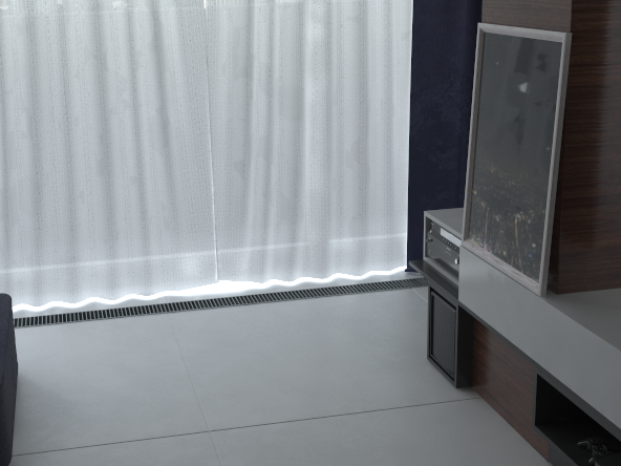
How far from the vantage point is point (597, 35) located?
2.42 m

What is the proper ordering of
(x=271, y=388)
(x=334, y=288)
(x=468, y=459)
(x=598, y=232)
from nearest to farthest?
(x=598, y=232) < (x=468, y=459) < (x=271, y=388) < (x=334, y=288)

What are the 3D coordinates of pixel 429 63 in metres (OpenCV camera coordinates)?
(0.52, -0.74, 4.10)

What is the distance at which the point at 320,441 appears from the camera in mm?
2838

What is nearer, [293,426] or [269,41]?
[293,426]

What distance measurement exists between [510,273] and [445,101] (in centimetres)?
157

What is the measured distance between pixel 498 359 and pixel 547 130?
31.8 inches

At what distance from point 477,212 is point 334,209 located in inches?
52.0

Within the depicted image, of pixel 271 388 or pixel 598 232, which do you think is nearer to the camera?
pixel 598 232

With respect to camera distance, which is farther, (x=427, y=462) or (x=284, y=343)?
(x=284, y=343)

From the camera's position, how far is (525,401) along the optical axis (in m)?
2.83

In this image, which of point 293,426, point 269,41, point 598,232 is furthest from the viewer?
point 269,41

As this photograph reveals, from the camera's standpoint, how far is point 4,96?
3636 mm

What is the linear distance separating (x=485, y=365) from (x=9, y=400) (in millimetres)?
1503

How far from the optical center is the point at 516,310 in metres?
2.70

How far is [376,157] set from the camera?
419cm

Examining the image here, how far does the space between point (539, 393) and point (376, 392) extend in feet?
2.18

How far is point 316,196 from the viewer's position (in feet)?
13.6

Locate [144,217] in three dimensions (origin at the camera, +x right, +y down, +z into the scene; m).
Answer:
(-0.71, -0.06, 3.93)

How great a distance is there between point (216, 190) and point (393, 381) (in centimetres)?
124

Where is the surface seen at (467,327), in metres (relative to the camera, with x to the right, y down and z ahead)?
(0.51, 0.31, 3.13)

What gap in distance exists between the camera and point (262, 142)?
400cm

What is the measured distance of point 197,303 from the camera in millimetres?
3990
